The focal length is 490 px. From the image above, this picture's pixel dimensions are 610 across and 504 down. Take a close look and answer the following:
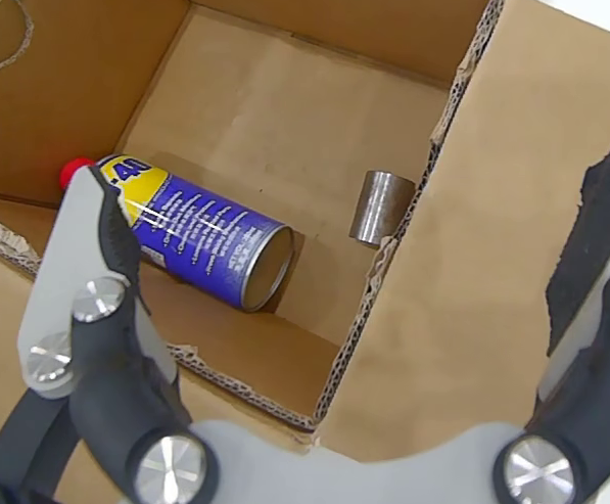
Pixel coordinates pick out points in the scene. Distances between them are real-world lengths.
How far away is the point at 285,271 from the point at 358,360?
0.177 meters

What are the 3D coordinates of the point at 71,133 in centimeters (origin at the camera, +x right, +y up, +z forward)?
(-19.0, 9.5, 40.7)

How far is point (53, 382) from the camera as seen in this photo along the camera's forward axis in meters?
0.091

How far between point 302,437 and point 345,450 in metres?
0.019

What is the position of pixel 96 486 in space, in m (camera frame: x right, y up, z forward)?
(-0.099, -0.109, 0.270)

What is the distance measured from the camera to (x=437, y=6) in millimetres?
255

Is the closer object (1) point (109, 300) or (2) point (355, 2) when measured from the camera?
(1) point (109, 300)

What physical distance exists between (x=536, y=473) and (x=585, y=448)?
0.011 metres

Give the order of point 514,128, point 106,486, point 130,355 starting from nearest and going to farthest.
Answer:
point 130,355 < point 514,128 < point 106,486

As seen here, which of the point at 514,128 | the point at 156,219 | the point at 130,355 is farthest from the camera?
the point at 156,219

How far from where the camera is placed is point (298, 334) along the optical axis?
366 mm

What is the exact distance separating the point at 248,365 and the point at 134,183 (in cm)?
17.8

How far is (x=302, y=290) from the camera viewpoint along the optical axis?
39.3 centimetres

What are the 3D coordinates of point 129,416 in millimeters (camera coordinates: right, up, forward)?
(-25, -23, 79)

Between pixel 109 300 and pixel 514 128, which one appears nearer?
pixel 109 300

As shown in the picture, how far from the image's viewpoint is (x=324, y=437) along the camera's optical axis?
0.229m

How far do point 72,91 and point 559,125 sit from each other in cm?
35.5

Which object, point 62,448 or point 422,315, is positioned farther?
point 422,315

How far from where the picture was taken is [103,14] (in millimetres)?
374

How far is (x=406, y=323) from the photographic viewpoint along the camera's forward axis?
0.724 feet

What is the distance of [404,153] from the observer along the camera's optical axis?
0.374 metres

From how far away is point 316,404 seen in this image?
0.256 m
